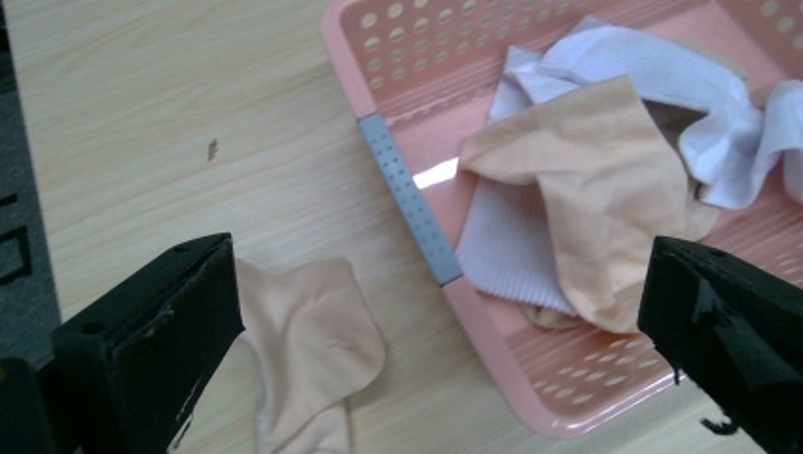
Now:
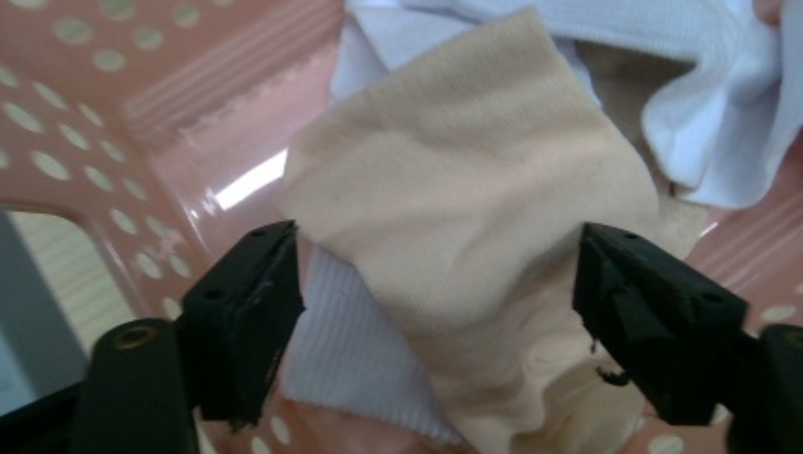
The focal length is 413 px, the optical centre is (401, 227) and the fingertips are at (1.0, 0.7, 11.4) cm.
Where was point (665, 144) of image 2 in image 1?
[692, 158]
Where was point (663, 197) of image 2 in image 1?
[691, 196]
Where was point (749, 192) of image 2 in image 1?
[744, 200]
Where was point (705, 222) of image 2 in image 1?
[718, 217]
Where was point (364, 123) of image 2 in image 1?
[525, 127]
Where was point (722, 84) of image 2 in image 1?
[727, 133]
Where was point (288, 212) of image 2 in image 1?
[477, 167]
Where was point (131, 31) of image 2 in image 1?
[395, 68]
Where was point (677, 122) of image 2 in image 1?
[699, 149]
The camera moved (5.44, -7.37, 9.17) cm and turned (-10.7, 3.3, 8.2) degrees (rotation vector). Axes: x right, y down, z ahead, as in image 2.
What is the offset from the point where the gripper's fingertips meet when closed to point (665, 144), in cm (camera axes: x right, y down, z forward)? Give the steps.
Match in image 1: (692, 158)
Lens distortion: small
Corrected for the turn = (692, 158) rotated by (10.7, -3.3, -8.2) degrees = (655, 39)
Shift in y = 39 - 144 = -105 px
Pixels from centre = 39 - 227 = -188 px
Depth = (focal length * move down - pixels from centre * move ahead) / shift = (413 * (-7.37) - (-188) * 9.17) / (-105) = (-3043.81 - (-1723.96)) / (-105) = -1319.85 / (-105) = 12.6 cm
Right of the camera ≈ 8.2 cm
Down from the camera ≈ -2.6 cm
Offset = (right, down, depth) - fingertips = (8.2, -2.6, 12.6) - (1.0, 0.7, 11.4) = (7.2, -3.3, 1.2) cm
Between the fingers? no
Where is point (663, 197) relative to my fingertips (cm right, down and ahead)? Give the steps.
Match in image 1: (691, 196)
Lens distortion: small
Corrected for the turn = (691, 196) rotated by (10.7, -3.3, -8.2) degrees = (655, 79)
Shift in y = 79 - 197 = -118 px
Pixels from centre = 79 - 227 = -148 px
Depth = (focal length * move down - pixels from centre * move ahead) / shift = (413 * (-7.37) - (-148) * 9.17) / (-118) = (-3043.81 - (-1357.16)) / (-118) = -1686.65 / (-118) = 14.3 cm
Right of the camera = (x - centre x) * depth / focal length = (663 - 401) * 14.3 / 413 = 9.1 cm
Down from the camera = (y - centre y) * depth / focal length = (197 - 227) * 14.3 / 413 = -1.0 cm
Offset = (right, down, depth) - fingertips = (9.1, -1.0, 14.3) - (1.0, 0.7, 11.4) = (8.1, -1.7, 2.9) cm
Between the fingers? no
